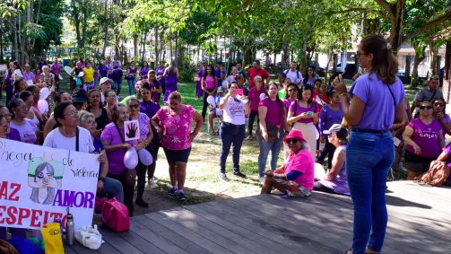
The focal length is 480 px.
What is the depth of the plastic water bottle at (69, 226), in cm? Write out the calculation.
Opposite edges: (69, 207), (69, 246)
Physical span ≈ 36.6 cm
Apparent span = 246 − 207 = 39 px
Distance from the camera = focal length × physical span ÷ apparent span = 480 × 36.6 ÷ 39 = 450.5 cm
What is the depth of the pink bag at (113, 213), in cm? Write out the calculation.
Opposite edges: (115, 198), (115, 232)
Physical span ≈ 34.6 cm
Apparent span = 232 − 198 = 34 px
Distance from the camera = focal length × physical span ÷ apparent span = 480 × 34.6 ÷ 34 = 488.5 cm
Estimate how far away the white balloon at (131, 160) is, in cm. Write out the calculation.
Opposite edges: (131, 147), (131, 170)
Physical span ≈ 28.3 cm
Apparent span = 170 − 147 = 23 px
Distance from the camera = focal length × physical span ÷ apparent span = 480 × 28.3 ÷ 23 = 590.6 cm
